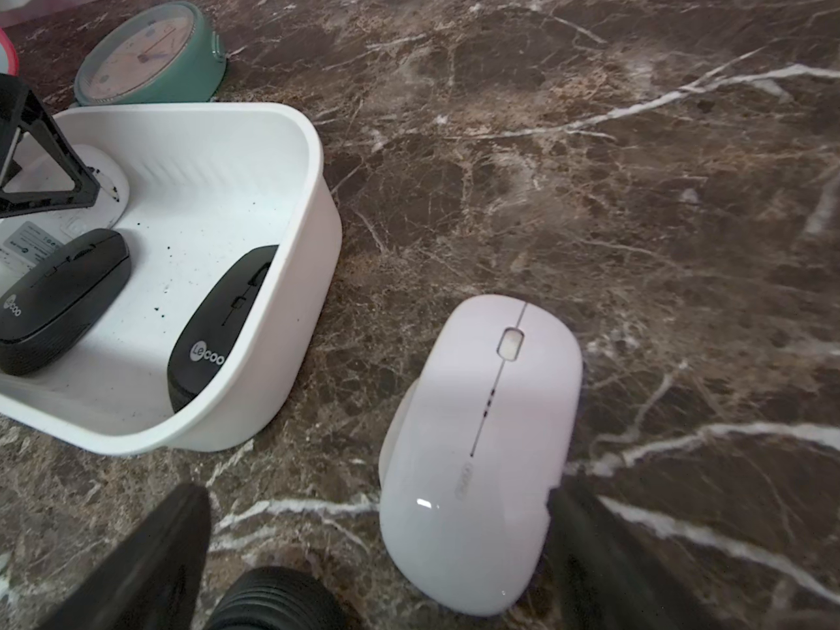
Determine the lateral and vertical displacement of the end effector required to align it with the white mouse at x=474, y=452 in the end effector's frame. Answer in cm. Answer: Shift 3.5 centimeters right and 3.8 centimeters down.
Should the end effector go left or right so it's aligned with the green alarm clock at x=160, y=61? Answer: Left, as far as I can tell.
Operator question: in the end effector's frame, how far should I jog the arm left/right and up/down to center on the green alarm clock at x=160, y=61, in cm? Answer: It's 17.5 centimeters left and 6.1 centimeters up.
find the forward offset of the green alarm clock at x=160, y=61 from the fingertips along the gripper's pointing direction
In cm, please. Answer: Around 32.4 centimeters forward.
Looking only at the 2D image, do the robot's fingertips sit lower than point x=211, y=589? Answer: No.
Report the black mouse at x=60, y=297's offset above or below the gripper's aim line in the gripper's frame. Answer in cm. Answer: Go 5.0 centimeters down.
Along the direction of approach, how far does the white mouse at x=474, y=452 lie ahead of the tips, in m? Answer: The white mouse at x=474, y=452 is 0.046 meters ahead.
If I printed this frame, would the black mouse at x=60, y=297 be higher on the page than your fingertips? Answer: Yes.
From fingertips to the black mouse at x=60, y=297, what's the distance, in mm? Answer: Close to 252 millimeters.
